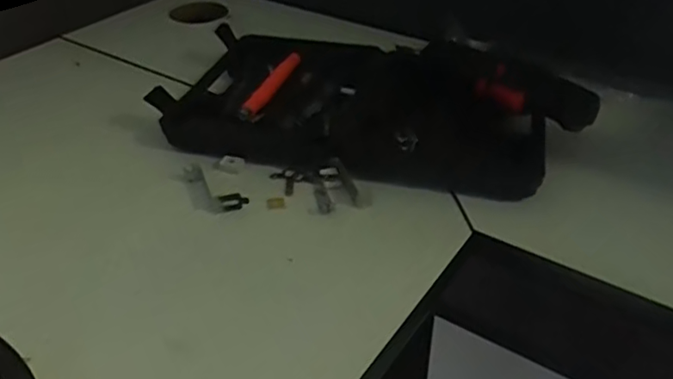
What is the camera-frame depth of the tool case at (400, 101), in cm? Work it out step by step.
Edge pixels: (145, 96), (544, 154)
Actual size across the line of sight ≈ 38.8 cm
Size in pixels = √((544 - 145)² + (154 - 96)²) = 403 px
Focal length ≈ 600 px
Depth = focal length × actual size / size in pixels = 600 × 38.8 / 403 = 57.8 cm
